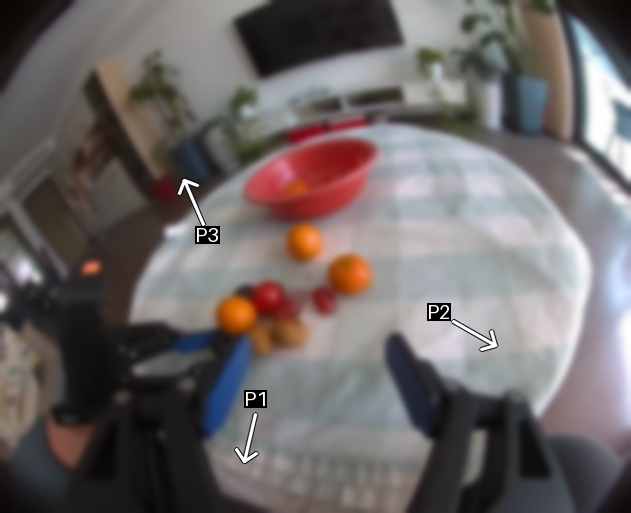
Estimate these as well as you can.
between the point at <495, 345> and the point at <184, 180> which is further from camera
The point at <184, 180>.
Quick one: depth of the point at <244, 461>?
Approximately 13.5 centimetres.
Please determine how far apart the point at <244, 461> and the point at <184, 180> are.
Approximately 314.0 centimetres.
